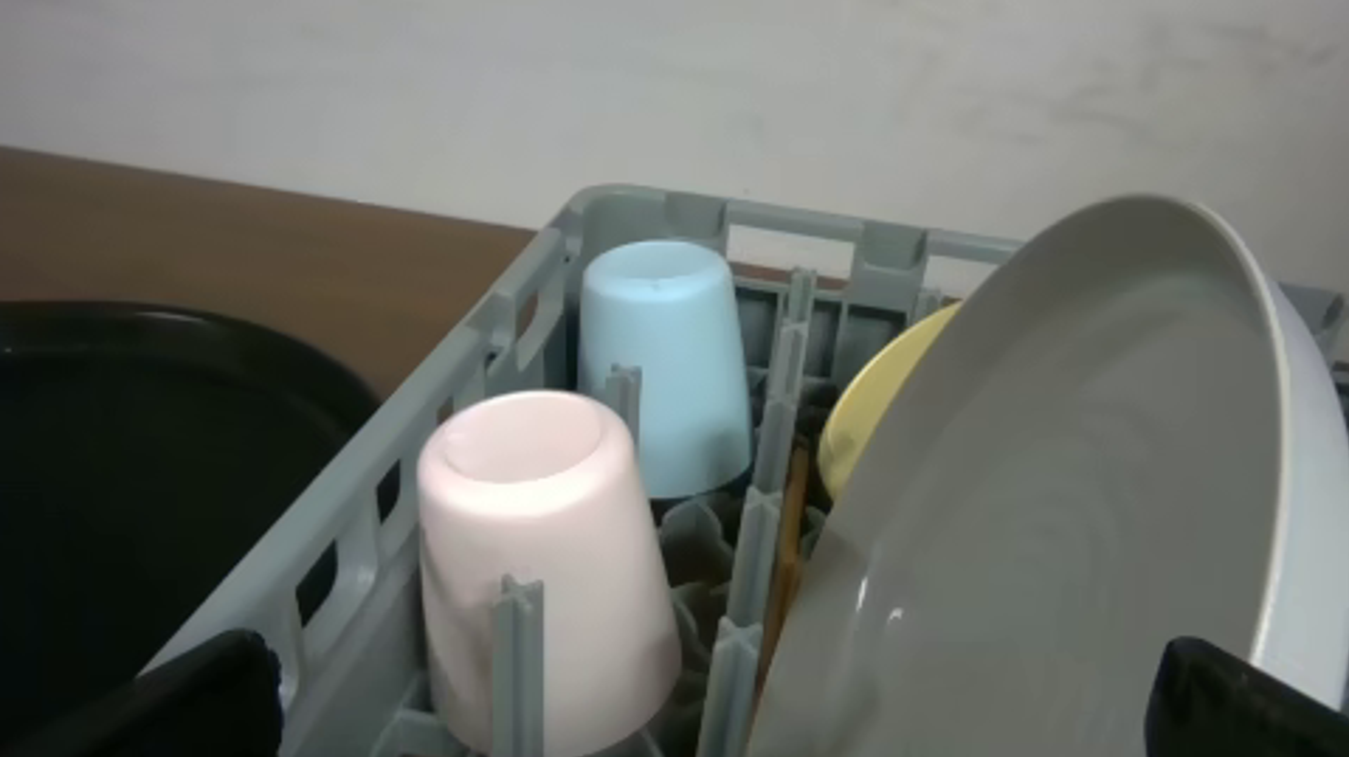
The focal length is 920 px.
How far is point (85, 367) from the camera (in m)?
0.438
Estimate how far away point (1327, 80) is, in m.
0.528
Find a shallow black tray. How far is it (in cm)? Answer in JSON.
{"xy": [71, 446], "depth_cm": 38.6}
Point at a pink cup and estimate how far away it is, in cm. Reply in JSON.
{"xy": [533, 505], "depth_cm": 22.8}
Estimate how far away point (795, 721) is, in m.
0.261
